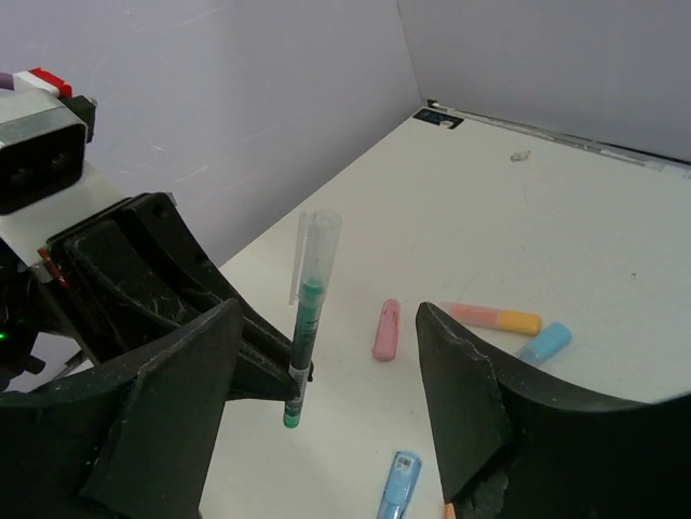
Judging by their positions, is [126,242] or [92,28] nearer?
[126,242]

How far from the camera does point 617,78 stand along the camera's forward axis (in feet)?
1.843

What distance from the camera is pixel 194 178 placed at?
69.5 cm

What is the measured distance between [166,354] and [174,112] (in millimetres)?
630

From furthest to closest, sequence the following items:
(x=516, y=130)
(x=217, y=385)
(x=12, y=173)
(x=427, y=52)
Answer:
(x=427, y=52), (x=516, y=130), (x=12, y=173), (x=217, y=385)

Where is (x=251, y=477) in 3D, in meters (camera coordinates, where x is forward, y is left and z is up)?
(0.472, 0.107, -0.238)

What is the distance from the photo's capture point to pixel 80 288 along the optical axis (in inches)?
7.53

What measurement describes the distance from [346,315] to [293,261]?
157 millimetres

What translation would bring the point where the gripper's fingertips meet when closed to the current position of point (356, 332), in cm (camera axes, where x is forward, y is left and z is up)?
(40.1, -2.0, -7.0)

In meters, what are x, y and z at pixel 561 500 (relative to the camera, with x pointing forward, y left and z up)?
(0.060, -0.031, -0.033)

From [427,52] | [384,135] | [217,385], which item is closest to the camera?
[217,385]

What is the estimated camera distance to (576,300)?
47.5 centimetres

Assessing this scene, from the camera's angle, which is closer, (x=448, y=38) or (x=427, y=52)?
(x=448, y=38)

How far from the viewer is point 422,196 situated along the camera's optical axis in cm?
67.6

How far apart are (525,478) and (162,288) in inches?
7.01

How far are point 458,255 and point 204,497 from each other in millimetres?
429

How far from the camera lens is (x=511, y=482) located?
71 millimetres

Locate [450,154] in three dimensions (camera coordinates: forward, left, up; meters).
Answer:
(0.720, -0.179, 0.190)

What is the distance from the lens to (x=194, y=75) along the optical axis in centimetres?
62.4

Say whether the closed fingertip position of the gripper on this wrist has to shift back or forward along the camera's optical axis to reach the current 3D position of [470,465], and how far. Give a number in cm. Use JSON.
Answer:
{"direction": "back", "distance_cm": 5.7}

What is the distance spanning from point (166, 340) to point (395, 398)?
0.404 metres

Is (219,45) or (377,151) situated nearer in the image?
(219,45)

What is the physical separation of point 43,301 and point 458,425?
0.240m

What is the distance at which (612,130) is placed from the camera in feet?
2.019

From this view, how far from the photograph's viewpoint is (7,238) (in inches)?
7.21

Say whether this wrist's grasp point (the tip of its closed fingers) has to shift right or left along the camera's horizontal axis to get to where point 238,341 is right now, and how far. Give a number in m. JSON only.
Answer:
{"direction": "left", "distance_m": 0.032}

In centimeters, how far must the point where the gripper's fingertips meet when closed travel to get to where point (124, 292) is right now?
10.0
